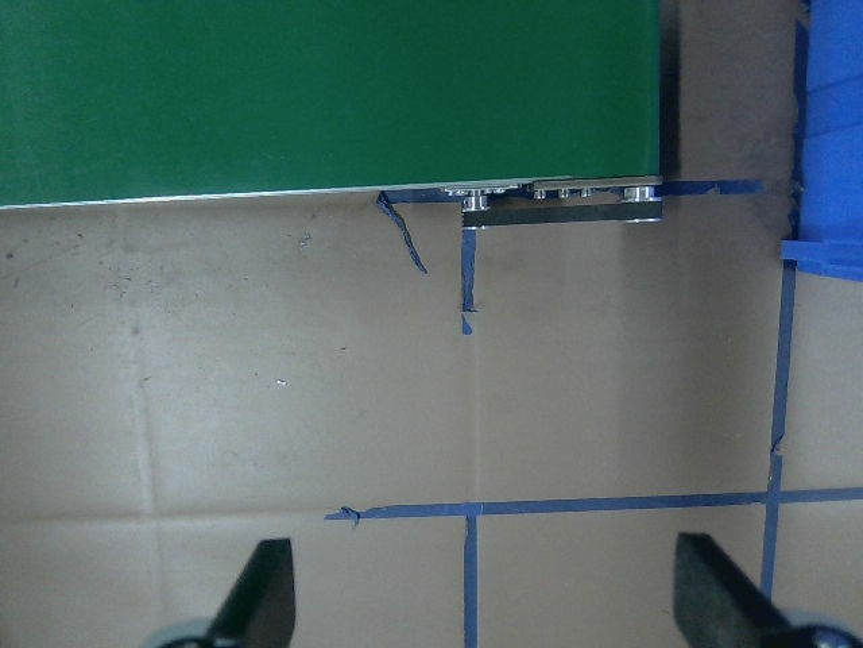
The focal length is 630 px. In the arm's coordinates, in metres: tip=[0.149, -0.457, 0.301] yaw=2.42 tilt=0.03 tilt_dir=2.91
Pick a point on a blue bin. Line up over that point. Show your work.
Blue bin: pixel (828, 246)
Spot straight below the gripper: (440, 362)
Error right in the picture ≈ 0.252 m
Error up in the picture ≈ 0.080 m
Picture right, in the arm's axes = (cos(yaw), sin(yaw)) = (cos(2.42), sin(2.42)) = (-0.751, 0.661)
Picture up, in the arm's axes = (-sin(yaw), cos(yaw)) = (-0.661, -0.751)
Move = error right × picture right + error up × picture up = 0.252 × (-0.751, 0.661) + 0.080 × (-0.661, -0.751) = (-0.242, 0.106) m
Target = tip + move = (0.149, -0.457) + (-0.242, 0.106) = (-0.093, -0.351) m
Length of the move = √((-0.242)² + 0.106²) = 0.264 m
Lined up before moving (within 0.02 m)? 0.264 ≥ 0.02, so no
